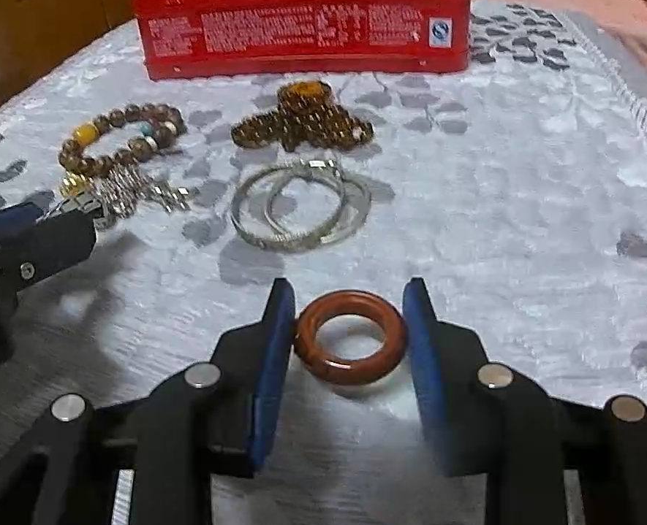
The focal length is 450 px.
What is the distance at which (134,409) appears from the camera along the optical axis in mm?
76

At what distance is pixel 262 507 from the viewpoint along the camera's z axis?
105 millimetres

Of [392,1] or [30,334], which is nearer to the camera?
[30,334]

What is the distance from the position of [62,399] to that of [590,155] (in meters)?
0.244

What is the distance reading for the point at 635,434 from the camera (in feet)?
0.191

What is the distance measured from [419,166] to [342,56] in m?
0.125

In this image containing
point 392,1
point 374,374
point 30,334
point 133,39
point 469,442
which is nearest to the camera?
point 469,442

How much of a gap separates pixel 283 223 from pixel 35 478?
0.472ft

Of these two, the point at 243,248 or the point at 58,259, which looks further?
the point at 243,248

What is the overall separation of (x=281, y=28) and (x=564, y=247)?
0.742 feet

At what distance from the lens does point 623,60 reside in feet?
0.956

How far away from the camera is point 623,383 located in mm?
115

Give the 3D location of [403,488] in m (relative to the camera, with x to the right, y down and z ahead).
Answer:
(0.020, 0.060, 0.106)

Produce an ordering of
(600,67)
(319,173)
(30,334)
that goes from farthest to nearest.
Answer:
(600,67) > (319,173) > (30,334)

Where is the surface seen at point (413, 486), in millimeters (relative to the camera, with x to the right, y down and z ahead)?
(22, 60, 106)

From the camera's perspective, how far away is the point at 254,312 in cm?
15.5

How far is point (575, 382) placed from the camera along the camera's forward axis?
12.0cm

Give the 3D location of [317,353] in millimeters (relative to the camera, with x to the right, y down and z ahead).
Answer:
(-2, 24, 115)

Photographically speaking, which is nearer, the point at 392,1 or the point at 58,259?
the point at 58,259

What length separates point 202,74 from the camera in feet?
0.997

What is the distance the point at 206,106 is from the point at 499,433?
0.861 ft

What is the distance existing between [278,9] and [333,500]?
0.279 meters

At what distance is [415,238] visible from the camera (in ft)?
0.570
